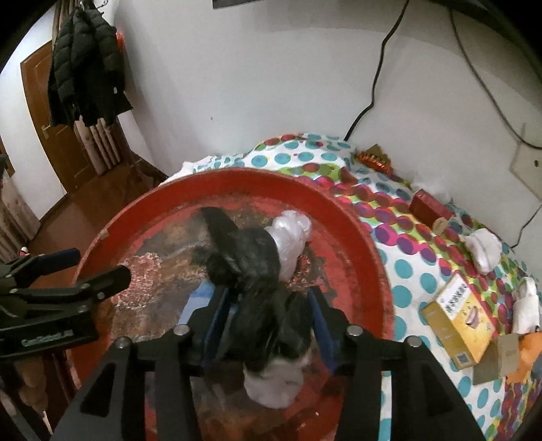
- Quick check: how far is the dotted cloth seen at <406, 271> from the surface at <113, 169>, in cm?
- Just about 282.5 centimetres.
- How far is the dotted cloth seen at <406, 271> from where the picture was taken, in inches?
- That's 7.3 inches.
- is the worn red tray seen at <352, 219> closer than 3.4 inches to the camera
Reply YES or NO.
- NO
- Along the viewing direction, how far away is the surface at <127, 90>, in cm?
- The surface at <127, 90> sits about 98.8 centimetres away.
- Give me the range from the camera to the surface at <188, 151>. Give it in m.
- That's 0.854 metres.
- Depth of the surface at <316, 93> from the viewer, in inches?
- Around 12.4 inches.
